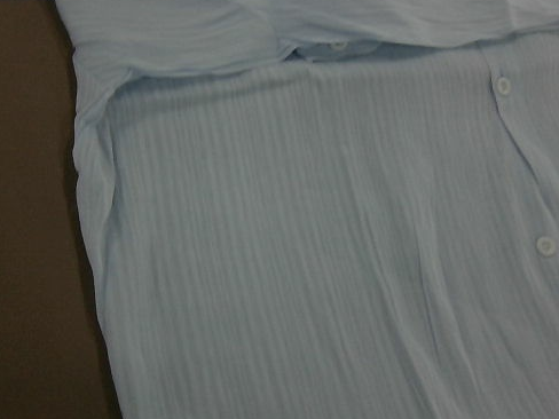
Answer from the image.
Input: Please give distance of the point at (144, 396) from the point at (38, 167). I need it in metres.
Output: 0.120
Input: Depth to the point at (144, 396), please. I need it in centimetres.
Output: 24.0
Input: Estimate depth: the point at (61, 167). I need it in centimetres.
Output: 26.3
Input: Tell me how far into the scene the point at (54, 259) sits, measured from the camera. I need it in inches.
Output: 9.8
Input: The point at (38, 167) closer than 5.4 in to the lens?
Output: no
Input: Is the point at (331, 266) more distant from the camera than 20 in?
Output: no
